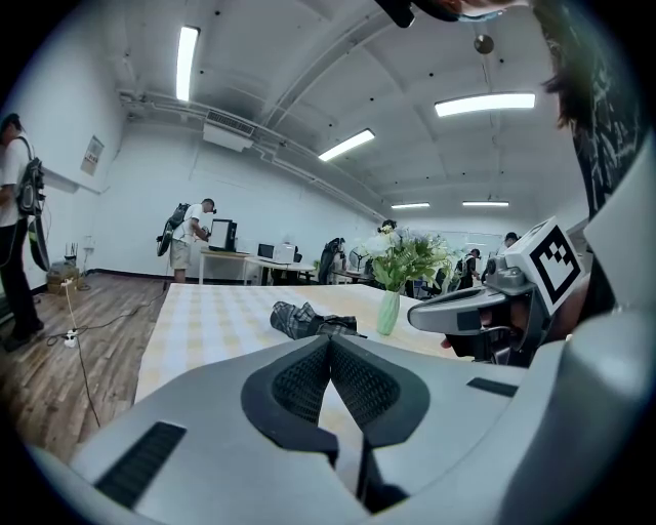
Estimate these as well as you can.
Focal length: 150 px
Q1. how far is pixel (245, 140) from pixel (394, 146) in real life
Use m. A rough figure will do. Tell me briefly.
A1. The vector from pixel (394, 146) to pixel (245, 140) has a length of 2.5m.

Q2. What distance is pixel (245, 140) from the camera at? Use m. A rough figure will do. Tell me briefly.
A2. Pixel (245, 140) has a depth from the camera of 2.0m.

Q3. Check whether the distance from the camera to pixel (394, 146) exceeds 6m.
A3. nope

Q4. For the log: distance between pixel (231, 152) and pixel (457, 173)? Use m. A rough figure will do. Tell me briefly.
A4. As the crow flies, pixel (231, 152) to pixel (457, 173) is 4.4m.

Q5. What's the distance to pixel (250, 347) from the camera position? Use m. A rough figure will do. Tell me briefly.
A5. The distance between the lens and pixel (250, 347) is 0.3m.

Q6. What's the distance to pixel (231, 152) from the camera position? Use m. A rough figure will do. Tell me briefly.
A6. Measured from the camera, pixel (231, 152) is 2.2m away.

Q7. I want to know how far pixel (457, 173) is from the camera. Use m. A rough figure will do. Tell me briefly.
A7. Relative to the camera, pixel (457, 173) sits at a depth of 2.4m.

